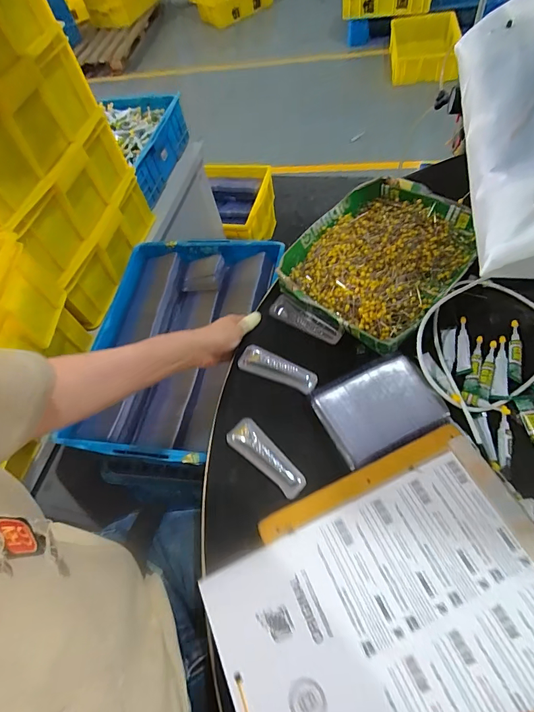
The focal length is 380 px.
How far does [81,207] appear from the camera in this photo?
752 mm

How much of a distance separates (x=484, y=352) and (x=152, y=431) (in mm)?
588

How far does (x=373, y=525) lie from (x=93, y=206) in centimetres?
78.7

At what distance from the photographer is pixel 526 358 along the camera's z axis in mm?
459

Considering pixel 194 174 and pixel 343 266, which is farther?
pixel 194 174

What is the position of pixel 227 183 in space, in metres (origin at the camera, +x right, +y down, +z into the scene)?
(-0.170, -0.748, 1.650)

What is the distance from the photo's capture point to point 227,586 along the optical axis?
1.141 feet

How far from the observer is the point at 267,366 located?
492 millimetres

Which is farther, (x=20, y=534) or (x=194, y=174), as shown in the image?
(x=194, y=174)

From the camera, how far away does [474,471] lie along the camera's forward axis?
0.37 metres

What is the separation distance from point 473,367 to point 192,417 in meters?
0.46

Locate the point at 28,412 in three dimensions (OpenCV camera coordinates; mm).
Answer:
(-194, 46, 309)

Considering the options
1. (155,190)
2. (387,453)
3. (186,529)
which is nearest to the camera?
(387,453)

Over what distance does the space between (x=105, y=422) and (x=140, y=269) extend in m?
0.38

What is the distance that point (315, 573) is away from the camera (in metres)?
0.34

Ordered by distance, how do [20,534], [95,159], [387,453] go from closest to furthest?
1. [20,534]
2. [387,453]
3. [95,159]

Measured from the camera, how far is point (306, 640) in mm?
320

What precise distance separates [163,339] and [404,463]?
0.975 feet

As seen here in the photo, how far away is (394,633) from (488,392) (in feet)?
0.89

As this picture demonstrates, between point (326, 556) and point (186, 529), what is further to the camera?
point (186, 529)

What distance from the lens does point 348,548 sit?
1.147ft

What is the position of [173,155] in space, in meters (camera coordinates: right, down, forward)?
(-0.263, -0.560, 1.065)

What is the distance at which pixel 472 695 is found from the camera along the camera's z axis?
0.29m
